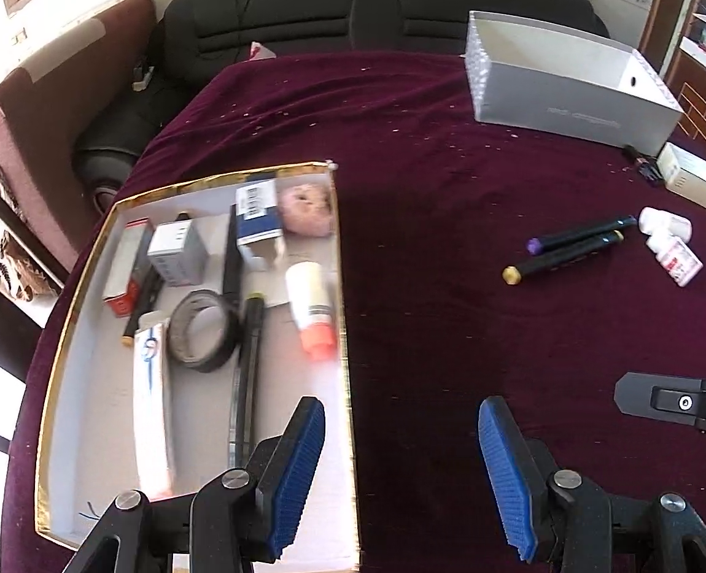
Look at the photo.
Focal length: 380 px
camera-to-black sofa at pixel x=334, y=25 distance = 114.1 cm
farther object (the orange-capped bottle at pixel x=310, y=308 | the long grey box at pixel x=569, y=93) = the long grey box
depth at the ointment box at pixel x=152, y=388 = 22.9 cm
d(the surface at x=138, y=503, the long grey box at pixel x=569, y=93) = 50.4 cm
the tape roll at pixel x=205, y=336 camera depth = 27.0 cm
